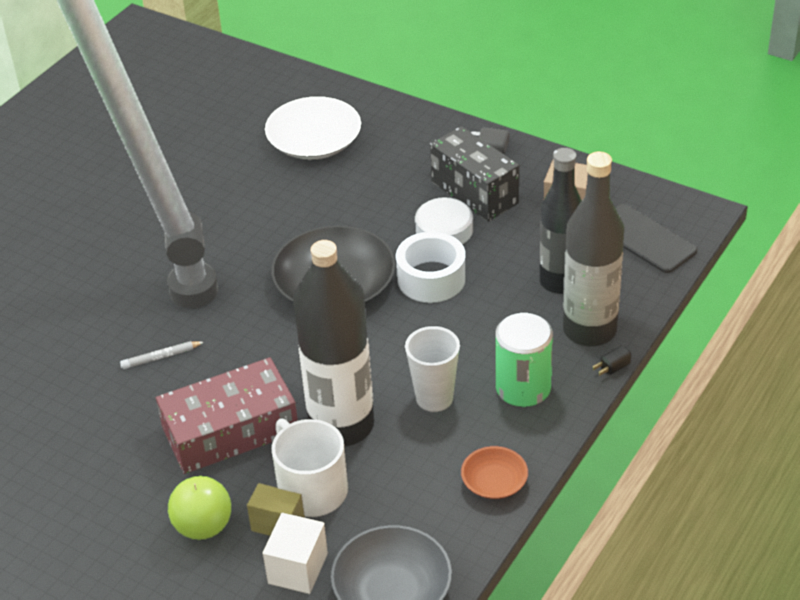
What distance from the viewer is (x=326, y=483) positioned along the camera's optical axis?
1.937 m

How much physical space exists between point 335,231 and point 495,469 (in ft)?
1.640

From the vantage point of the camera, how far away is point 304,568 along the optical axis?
1.854m

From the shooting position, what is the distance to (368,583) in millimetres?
1890

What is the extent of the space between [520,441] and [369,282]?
37.0 centimetres

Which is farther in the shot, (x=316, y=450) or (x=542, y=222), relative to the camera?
(x=542, y=222)

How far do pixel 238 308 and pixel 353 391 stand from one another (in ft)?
1.094

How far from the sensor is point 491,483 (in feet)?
6.542

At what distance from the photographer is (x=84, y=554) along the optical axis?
6.383ft

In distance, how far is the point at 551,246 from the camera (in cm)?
219.1

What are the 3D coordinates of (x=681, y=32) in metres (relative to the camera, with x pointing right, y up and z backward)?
(0.721, 0.685, -3.995)

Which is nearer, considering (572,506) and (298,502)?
(298,502)

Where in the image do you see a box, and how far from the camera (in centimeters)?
[475,173], 233.3 centimeters

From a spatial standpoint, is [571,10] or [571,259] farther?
[571,10]

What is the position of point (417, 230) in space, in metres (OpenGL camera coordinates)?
(0.026, 0.104, -2.335)

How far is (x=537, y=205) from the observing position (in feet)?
7.846

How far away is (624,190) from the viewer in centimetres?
240.8
